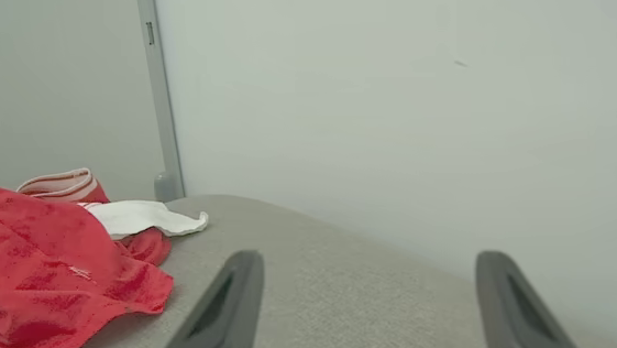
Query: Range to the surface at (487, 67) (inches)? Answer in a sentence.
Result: The depth of the surface at (487, 67) is 22.3 inches.
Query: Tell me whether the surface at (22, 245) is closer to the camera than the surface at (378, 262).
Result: Yes
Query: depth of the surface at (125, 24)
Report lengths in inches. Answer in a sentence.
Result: In this image, the depth of the surface at (125, 24) is roughly 37.2 inches.
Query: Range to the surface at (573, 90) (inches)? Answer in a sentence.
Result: Relative to the camera, the surface at (573, 90) sits at a depth of 19.9 inches.
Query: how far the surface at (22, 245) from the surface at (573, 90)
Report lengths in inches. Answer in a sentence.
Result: The 3D distance between the surface at (22, 245) and the surface at (573, 90) comes to 19.7 inches.
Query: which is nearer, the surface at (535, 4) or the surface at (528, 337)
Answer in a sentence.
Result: Between the surface at (528, 337) and the surface at (535, 4), the nearer to the camera turns out to be the surface at (528, 337).
